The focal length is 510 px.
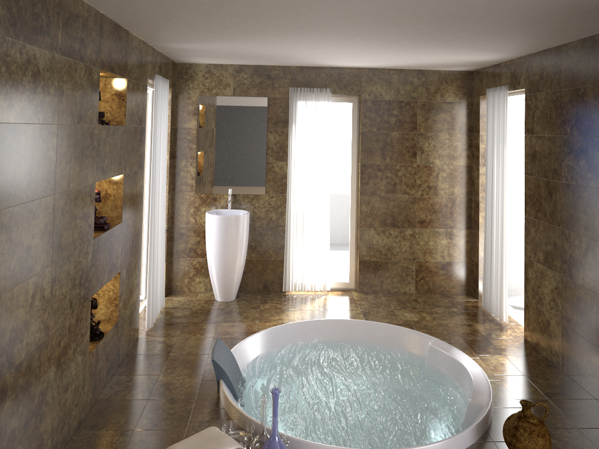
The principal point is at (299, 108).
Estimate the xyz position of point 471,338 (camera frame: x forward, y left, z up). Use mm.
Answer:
(4416, -1500, -2009)

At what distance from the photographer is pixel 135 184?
13.4ft

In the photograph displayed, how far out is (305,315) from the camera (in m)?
4.87

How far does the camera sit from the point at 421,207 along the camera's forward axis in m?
5.65

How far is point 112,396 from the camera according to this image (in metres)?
3.34

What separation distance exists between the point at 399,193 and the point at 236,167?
1838 mm

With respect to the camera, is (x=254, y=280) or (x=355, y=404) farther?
(x=254, y=280)

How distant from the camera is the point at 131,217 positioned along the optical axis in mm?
3983

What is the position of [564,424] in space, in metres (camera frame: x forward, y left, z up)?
(3.12, -1.63, -1.96)

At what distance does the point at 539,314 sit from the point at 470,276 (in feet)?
4.81

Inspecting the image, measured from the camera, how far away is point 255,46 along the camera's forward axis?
4381 mm

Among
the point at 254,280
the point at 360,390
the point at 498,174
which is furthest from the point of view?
the point at 254,280

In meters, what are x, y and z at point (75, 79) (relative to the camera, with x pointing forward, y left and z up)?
(2.82, 1.25, 0.16)

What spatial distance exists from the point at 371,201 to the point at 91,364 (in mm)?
3283

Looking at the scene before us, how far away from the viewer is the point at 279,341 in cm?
398

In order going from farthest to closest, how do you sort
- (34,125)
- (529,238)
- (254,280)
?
(254,280) > (529,238) > (34,125)

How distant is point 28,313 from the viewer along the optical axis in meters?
2.35

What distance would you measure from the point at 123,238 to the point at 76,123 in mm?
1293

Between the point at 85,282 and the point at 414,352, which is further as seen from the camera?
the point at 414,352

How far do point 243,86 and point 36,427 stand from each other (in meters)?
3.69

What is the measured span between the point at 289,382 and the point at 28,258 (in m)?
1.97

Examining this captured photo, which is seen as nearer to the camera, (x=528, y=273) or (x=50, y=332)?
(x=50, y=332)

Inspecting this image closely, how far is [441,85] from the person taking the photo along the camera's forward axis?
5.72m
